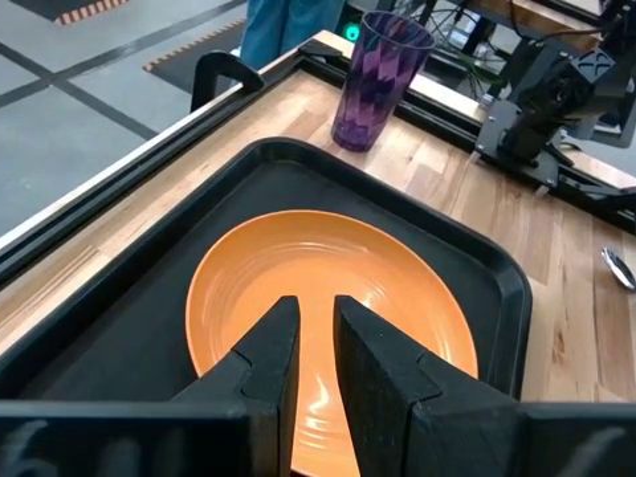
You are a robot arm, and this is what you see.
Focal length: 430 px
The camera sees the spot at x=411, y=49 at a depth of 49.1 centimetres.
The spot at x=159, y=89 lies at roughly 202.8 centimetres from the camera.
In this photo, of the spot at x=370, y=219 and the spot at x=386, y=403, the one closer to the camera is the spot at x=386, y=403.
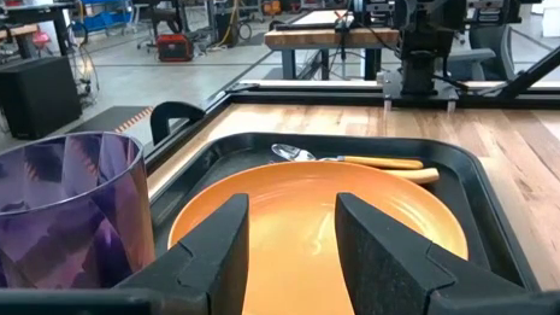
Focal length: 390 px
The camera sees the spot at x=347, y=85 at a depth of 84.2 centimetres.
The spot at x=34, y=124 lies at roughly 306.6 centimetres from the camera.
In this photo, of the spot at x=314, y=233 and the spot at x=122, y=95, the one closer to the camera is the spot at x=314, y=233.
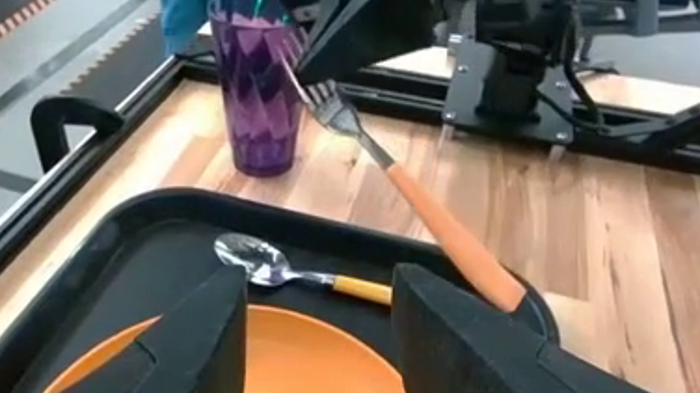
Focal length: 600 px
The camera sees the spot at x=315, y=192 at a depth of 56.2 centimetres.
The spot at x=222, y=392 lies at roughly 7.7 centimetres from the camera.
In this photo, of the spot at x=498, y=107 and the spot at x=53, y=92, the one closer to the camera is the spot at x=498, y=107.
